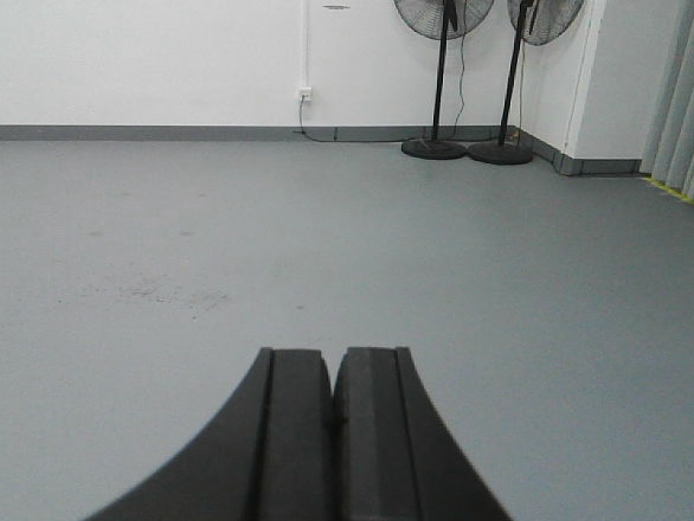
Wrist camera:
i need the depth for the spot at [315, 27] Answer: 3.37 m
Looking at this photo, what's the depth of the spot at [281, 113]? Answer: 3.57 m
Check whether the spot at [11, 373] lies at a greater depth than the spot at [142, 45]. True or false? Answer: False
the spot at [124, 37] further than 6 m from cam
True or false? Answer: False
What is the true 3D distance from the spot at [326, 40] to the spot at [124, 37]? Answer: 1.14 m
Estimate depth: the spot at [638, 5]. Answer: 2.83 m
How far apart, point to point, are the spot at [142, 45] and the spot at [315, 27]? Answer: 1.00 m
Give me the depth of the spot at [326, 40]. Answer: 3.41 m
